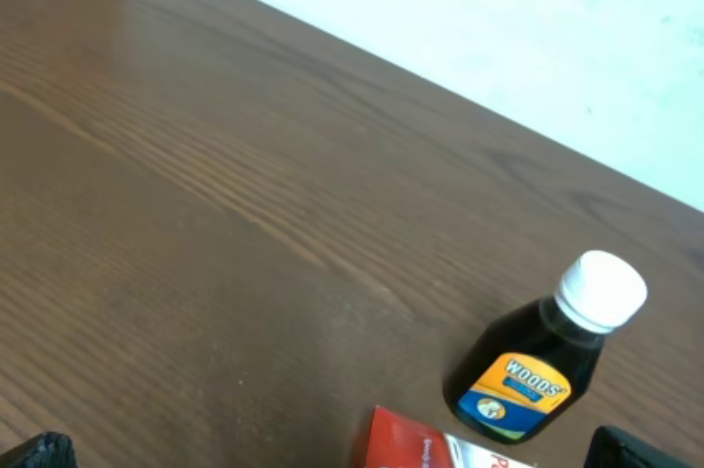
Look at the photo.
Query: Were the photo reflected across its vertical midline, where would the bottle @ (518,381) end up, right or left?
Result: left
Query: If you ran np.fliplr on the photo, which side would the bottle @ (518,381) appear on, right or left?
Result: left
